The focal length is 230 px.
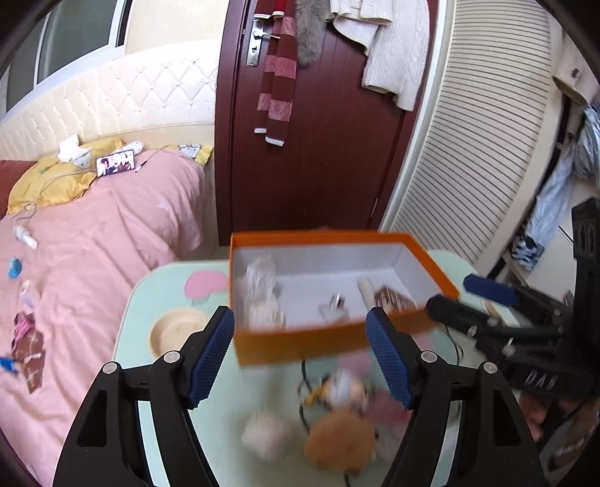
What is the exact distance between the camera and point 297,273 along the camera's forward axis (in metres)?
0.300

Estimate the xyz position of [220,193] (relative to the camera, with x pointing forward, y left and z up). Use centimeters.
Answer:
(91.4, 32.8, 24.6)

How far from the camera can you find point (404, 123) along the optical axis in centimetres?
79.5

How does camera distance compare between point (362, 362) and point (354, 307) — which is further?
point (354, 307)

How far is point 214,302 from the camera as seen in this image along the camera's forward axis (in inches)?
9.95

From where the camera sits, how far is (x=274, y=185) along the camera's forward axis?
94.2 centimetres

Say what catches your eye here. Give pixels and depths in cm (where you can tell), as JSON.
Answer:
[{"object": "shallow cream bowl", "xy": [176, 330], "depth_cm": 22.4}, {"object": "round tan plush toy", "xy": [337, 441], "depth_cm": 12.0}, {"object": "dark red wooden door", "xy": [319, 168], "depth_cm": 91.9}, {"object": "pale fluffy ball", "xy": [266, 434], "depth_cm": 13.8}, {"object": "pink quilt", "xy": [93, 262]}, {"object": "thin black cord", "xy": [303, 372]}]

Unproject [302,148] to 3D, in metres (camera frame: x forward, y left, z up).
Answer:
(0.852, -0.019, 0.409)

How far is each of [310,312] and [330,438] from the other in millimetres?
151

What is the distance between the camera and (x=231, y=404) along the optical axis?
0.162 metres

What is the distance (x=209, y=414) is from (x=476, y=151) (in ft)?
2.998

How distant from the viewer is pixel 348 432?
0.415ft

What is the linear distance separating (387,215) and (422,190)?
10.22 inches

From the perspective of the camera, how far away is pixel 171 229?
0.456 meters

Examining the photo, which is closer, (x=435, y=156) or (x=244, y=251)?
(x=244, y=251)

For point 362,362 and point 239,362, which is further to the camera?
point 362,362

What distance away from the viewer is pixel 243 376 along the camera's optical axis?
0.186m

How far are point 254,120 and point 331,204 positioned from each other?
0.509m
